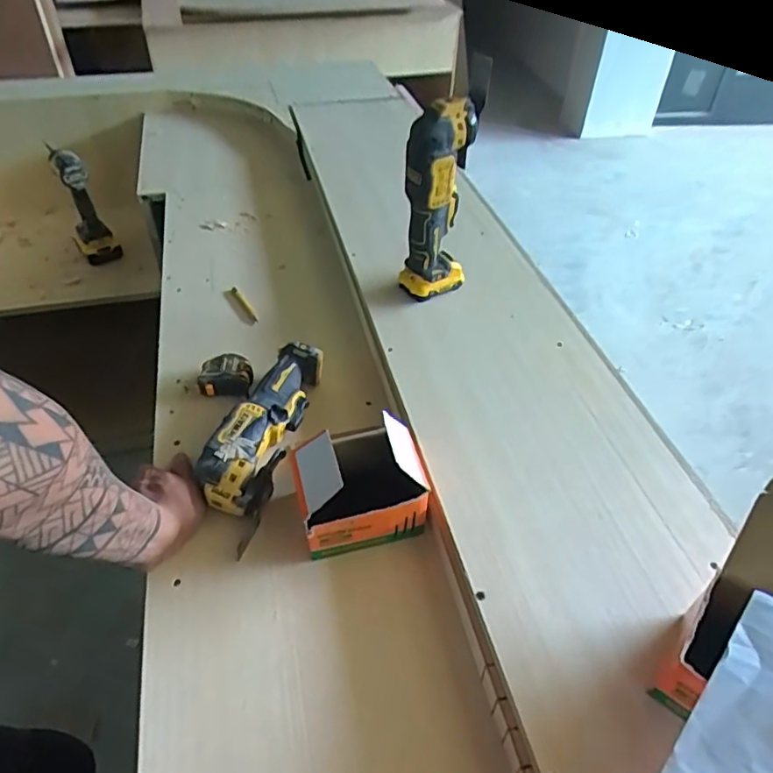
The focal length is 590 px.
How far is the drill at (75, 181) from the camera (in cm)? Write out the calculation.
Opposite edges: (47, 143), (103, 264)
Actual size parallel to the image plane ≈ 30.8 cm
Size in the image = sqrt((103 - 47)^2 + (264 - 143)^2) = 133 px
Distance from the camera = focal length * actual size / size in the image = 590 * 30.8 / 133 = 136.6 cm
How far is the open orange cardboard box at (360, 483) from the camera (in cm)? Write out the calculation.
Opposite edges: (299, 504), (423, 465)
Actual size parallel to the image plane ≈ 13.8 cm
Size in the image = sqrt((423 - 299)^2 + (504 - 465)^2) = 130 px
Distance from the camera = focal length * actual size / size in the image = 590 * 13.8 / 130 = 62.6 cm
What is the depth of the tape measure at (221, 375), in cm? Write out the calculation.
Opposite edges: (197, 377), (254, 377)
Actual size parallel to the image plane ≈ 7.7 cm
Size in the image = 254 - 197 = 57 px
Distance from the camera = focal length * actual size / size in the image = 590 * 7.7 / 57 = 79.7 cm
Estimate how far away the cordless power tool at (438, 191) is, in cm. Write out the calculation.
Opposite edges: (474, 53), (443, 293)
Actual size parallel to the image plane ≈ 32.4 cm
Size in the image = sqrt((474 - 443)^2 + (293 - 53)^2) = 242 px
Distance from the camera = focal length * actual size / size in the image = 590 * 32.4 / 242 = 79.0 cm
